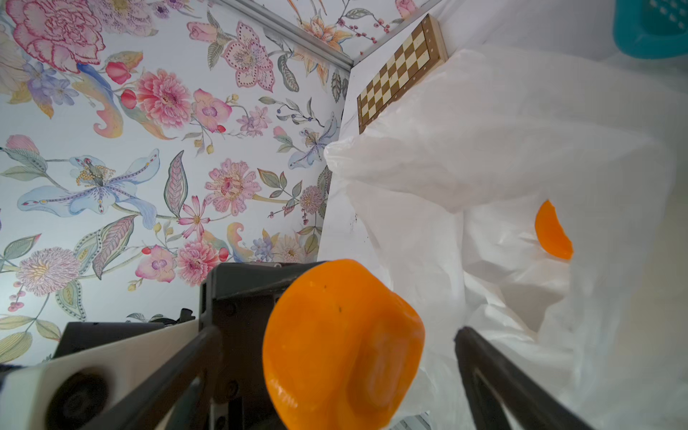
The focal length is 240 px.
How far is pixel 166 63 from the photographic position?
23.85 inches

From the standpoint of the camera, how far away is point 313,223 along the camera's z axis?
0.83 meters

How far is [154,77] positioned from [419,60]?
62.7 cm

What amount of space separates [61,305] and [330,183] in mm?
737

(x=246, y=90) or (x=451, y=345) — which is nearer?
(x=451, y=345)

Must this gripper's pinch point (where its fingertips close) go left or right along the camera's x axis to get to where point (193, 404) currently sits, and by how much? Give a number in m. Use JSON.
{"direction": "left", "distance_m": 0.046}

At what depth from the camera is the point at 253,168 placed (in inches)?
28.61

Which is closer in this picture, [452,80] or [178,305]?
[452,80]

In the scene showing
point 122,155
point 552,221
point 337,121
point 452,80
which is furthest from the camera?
point 337,121

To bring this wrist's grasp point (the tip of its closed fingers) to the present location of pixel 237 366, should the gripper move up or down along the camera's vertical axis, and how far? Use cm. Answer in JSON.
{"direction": "down", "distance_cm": 4.0}

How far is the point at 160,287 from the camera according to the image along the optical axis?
0.63m

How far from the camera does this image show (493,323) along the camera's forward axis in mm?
275

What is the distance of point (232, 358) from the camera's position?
0.14 meters

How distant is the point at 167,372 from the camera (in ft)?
0.23

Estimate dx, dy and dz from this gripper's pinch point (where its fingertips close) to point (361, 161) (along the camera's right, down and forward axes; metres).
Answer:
(0.022, -0.082, 0.097)

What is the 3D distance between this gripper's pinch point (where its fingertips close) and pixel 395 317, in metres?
0.03

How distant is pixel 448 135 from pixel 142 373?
186 mm

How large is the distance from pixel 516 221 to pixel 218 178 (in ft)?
2.24

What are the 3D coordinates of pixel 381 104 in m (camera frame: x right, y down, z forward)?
(0.108, -0.217, 0.564)

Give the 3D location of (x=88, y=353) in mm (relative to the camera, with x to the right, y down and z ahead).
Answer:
(-102, 58, 100)

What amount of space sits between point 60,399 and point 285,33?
838 mm

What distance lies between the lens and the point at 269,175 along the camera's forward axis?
752mm

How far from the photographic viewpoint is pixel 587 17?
0.29 metres

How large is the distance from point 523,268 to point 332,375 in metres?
0.31

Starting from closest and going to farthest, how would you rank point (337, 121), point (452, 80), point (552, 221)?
point (452, 80) < point (552, 221) < point (337, 121)

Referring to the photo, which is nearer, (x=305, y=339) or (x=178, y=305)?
(x=305, y=339)

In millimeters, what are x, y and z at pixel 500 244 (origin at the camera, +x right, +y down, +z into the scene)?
(221, 52, 322)
